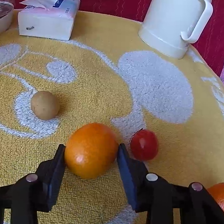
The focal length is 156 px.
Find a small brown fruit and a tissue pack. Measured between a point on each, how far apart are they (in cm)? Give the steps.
Small brown fruit: pixel (44, 104), depth: about 13.1 cm
Tissue pack: pixel (48, 17), depth: about 20.5 cm
Offset in the image plane: about 14.0 cm
Depth offset = 20.5 - 13.1 = 7.4 cm
Straight-line distance = sqrt(offset in the image plane^2 + depth offset^2) = sqrt(14.0^2 + 7.4^2) = 15.8 cm
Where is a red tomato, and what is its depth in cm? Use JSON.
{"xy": [144, 145], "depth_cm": 12.6}
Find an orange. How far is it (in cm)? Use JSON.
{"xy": [91, 150], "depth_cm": 10.2}
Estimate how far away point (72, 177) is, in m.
0.116
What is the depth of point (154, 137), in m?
0.130
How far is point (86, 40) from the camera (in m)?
0.249
